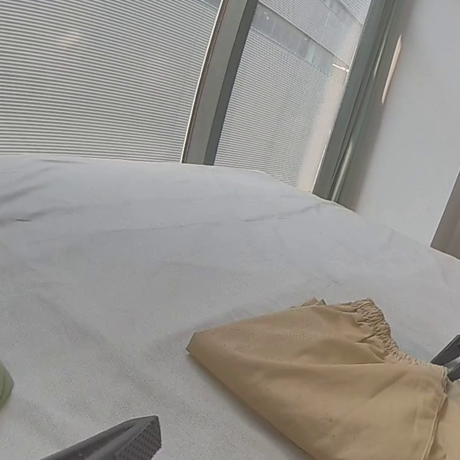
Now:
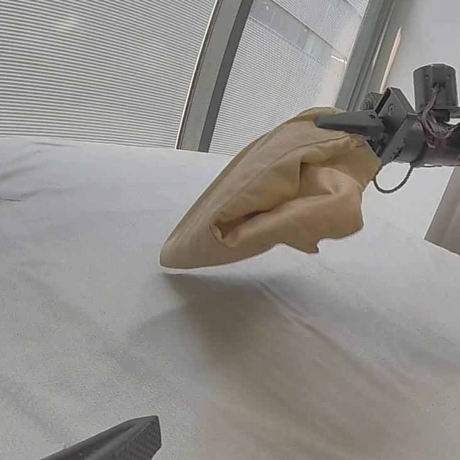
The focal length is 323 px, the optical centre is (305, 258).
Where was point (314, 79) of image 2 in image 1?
[317, 88]
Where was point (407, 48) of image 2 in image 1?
[408, 55]
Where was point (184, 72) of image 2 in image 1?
[188, 85]
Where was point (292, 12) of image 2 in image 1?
[293, 22]
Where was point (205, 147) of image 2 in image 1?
[210, 161]
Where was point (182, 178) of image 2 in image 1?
[190, 193]
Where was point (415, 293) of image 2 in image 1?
[422, 303]
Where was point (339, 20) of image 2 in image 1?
[340, 28]
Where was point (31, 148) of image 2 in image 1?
[38, 165]
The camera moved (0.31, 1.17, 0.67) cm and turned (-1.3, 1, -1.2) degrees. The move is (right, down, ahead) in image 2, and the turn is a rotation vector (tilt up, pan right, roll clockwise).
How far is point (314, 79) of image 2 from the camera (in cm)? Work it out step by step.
Same point in image 1: (317, 88)
Lens distortion: too large to triangulate
Estimated depth ≈ 188.5 cm
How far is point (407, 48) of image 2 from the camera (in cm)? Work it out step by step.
Same point in image 1: (408, 55)
Lens distortion: too large to triangulate
Estimated depth ≈ 189.2 cm
